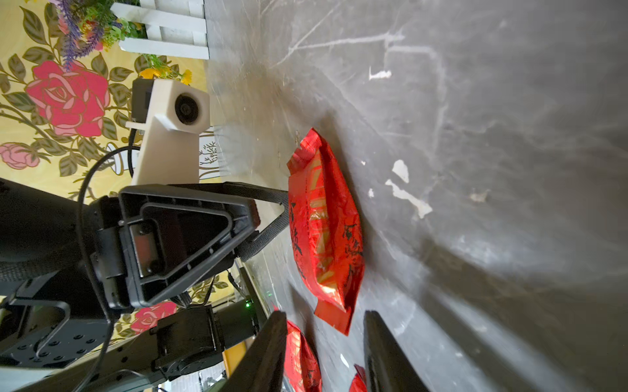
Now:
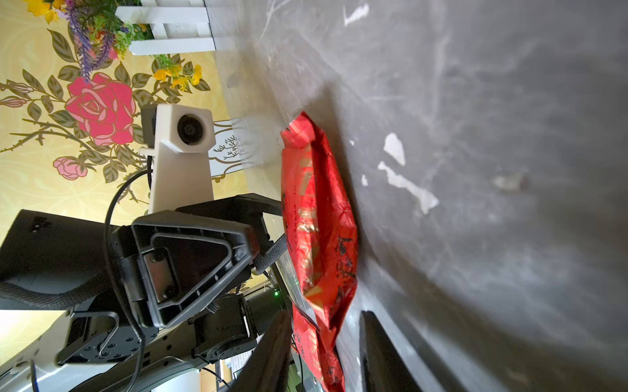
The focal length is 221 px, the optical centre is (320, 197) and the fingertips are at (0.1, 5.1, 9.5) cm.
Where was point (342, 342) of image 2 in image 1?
[324, 342]
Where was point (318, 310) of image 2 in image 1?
[329, 293]
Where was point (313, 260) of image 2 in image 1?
[325, 244]
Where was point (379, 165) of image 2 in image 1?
[386, 182]
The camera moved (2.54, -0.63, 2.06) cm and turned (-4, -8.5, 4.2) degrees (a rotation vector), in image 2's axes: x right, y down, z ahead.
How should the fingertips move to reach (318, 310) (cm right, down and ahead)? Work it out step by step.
Same point in image 1: (329, 293)
Lens distortion: small
With the camera's turn undone = (329, 293) rotated by (4, 8.5, -4.2) degrees = (368, 275)
Parallax in x = 368 - 318 = 50 px
Pixels from centre = 368 - 320 = 48 px
Depth = (focal length * move right - pixels from centre * move ahead) / parallax = (221 * 2.54 - 48 * 2.06) / 50 = (561.34 - 98.88) / 50 = 462.46 / 50 = 9.2 cm
Right of the camera: about -0.1 cm
Down from the camera: about 4.4 cm
Offset = (right, down, depth) - fingertips = (-0.1, 4.4, 9.2) - (0.1, 5.1, 9.5) = (-0.2, -0.7, -0.3) cm
Would the fingertips close on that exact spot? yes
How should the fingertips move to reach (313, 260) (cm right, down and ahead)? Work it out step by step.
Same point in image 1: (325, 244)
Lens distortion: small
With the camera's turn undone = (325, 244) rotated by (4, 8.5, -4.2) degrees = (361, 227)
Parallax in x = 361 - 313 = 48 px
Pixels from centre = 361 - 320 = 41 px
Depth = (focal length * move right - pixels from centre * move ahead) / parallax = (221 * 2.54 - 41 * 2.06) / 48 = (561.34 - 84.46) / 48 = 476.88 / 48 = 9.9 cm
Right of the camera: about -0.3 cm
Down from the camera: about 2.6 cm
Offset = (right, down, depth) - fingertips = (-0.3, 2.6, 9.9) - (0.1, 5.1, 9.5) = (-0.4, -2.5, 0.4) cm
Would the fingertips close on that exact spot? no
